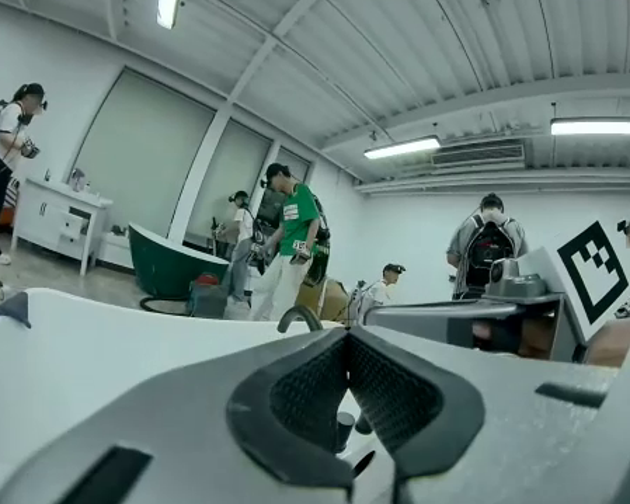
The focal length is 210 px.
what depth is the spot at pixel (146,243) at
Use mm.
around 1921 mm
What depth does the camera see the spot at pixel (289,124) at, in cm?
around 305.8 cm
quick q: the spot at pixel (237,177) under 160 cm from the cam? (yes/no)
no
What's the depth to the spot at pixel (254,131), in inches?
around 119.5 in
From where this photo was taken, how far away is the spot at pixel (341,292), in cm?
around 286.8 cm
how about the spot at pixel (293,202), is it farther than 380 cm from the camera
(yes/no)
no
